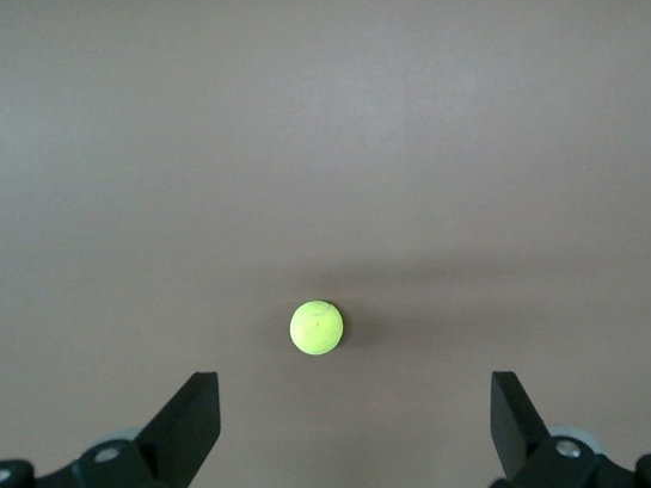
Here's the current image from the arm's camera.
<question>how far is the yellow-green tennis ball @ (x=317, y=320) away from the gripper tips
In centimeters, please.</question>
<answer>approx. 41.7 centimeters</answer>
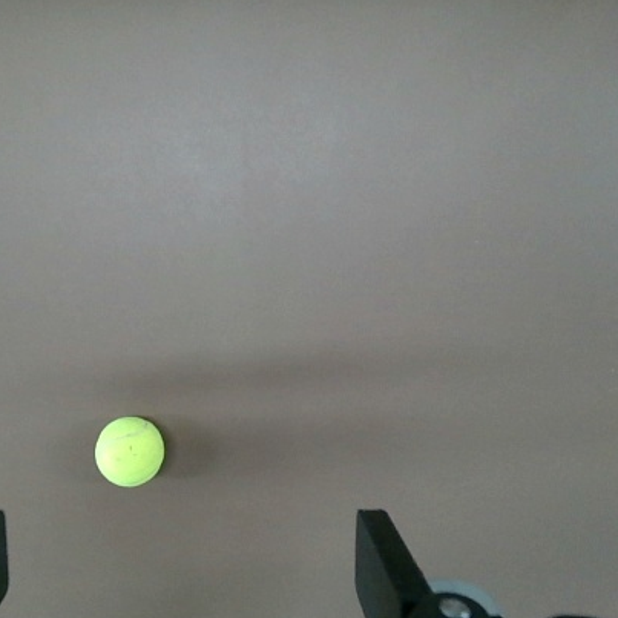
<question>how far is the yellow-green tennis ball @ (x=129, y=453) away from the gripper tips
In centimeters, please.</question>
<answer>approx. 40.9 centimeters</answer>
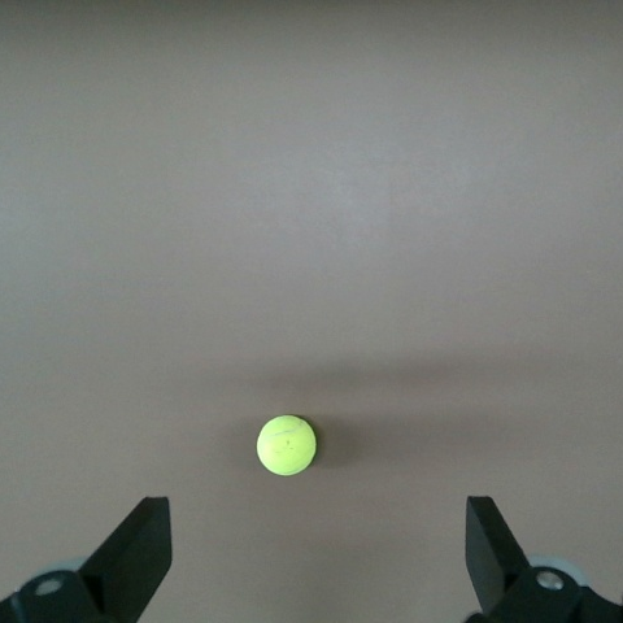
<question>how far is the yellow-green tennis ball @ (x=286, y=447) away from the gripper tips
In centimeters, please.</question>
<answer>approx. 37.4 centimeters</answer>
